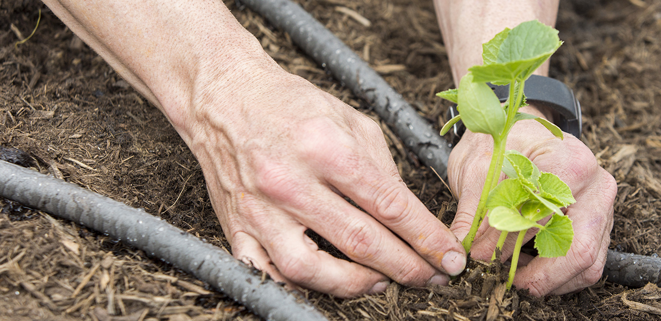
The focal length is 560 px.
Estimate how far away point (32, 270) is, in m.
0.230
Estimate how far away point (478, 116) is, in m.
0.207
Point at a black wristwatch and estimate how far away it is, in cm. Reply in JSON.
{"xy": [539, 97], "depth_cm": 31.0}
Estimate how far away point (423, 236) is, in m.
0.238
